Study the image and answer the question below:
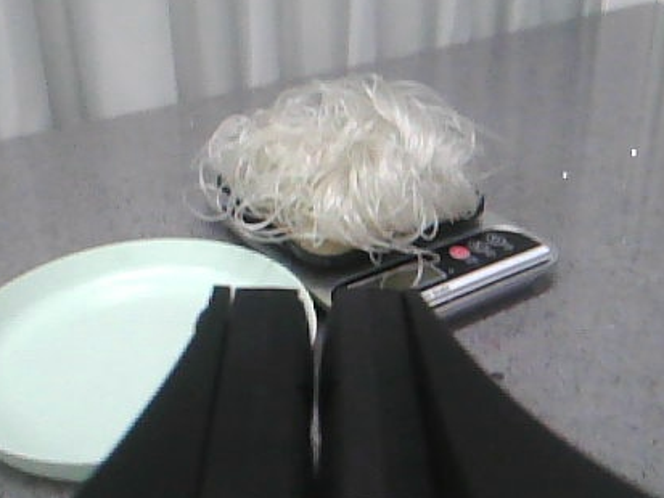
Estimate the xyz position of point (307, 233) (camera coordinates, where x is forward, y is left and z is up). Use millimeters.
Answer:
(448, 14, 9)

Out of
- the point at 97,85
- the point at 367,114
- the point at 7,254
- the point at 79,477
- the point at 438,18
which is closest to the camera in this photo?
the point at 79,477

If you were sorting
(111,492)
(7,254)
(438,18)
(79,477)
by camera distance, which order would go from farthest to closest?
(438,18) → (7,254) → (79,477) → (111,492)

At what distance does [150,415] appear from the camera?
85 millimetres

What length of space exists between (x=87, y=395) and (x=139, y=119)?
0.41m

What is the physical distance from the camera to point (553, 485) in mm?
72

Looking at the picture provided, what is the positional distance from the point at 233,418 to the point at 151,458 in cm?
1.2

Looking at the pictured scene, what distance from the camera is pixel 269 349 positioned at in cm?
10.1

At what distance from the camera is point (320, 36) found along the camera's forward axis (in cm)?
88.1

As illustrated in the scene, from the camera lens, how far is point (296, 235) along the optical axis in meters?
0.45

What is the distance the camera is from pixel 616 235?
53.5cm

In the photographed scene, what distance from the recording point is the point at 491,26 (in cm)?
102.5

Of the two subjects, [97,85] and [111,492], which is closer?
[111,492]

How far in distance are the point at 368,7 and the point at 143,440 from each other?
0.86 meters

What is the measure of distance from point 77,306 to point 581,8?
91.1 centimetres

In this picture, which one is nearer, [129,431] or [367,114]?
[129,431]

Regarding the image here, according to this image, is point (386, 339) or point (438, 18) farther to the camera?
point (438, 18)

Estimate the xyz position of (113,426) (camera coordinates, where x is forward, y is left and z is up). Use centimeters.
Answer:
(37.0, 9.9, -8.0)

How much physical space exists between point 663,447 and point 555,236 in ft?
0.64

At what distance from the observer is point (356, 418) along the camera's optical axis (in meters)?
0.09

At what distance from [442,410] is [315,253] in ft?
1.20

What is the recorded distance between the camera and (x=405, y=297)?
11.6 centimetres

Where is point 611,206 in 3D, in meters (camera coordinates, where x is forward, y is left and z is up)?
(0.571, -0.200, 0.031)
